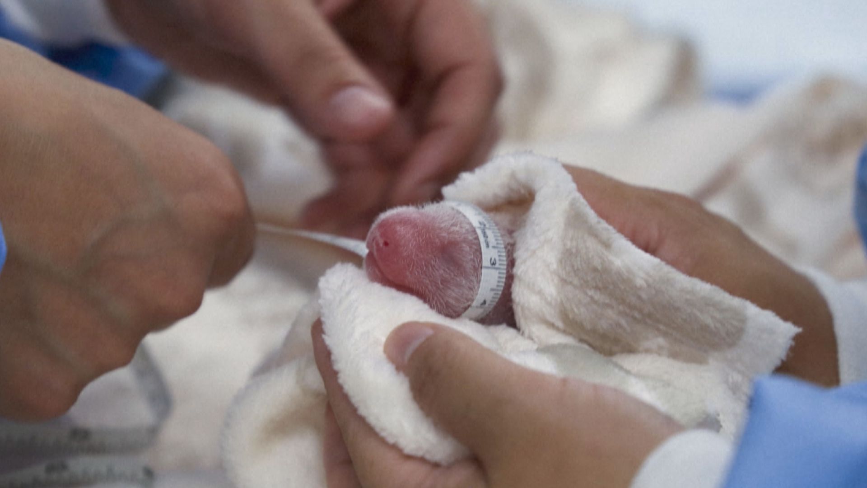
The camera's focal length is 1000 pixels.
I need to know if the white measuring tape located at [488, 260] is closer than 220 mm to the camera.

no

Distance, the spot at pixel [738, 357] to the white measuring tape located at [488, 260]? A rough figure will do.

83 mm

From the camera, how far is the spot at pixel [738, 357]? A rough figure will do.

303 mm

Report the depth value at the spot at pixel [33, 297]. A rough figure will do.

317 mm

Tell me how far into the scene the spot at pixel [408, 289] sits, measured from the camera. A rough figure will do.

292 mm

